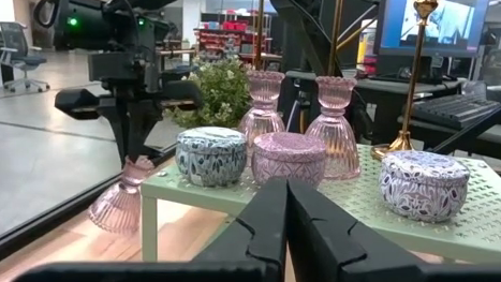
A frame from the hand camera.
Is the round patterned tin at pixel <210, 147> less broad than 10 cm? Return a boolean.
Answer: True
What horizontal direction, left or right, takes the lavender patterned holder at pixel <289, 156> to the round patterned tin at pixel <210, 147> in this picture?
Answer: left
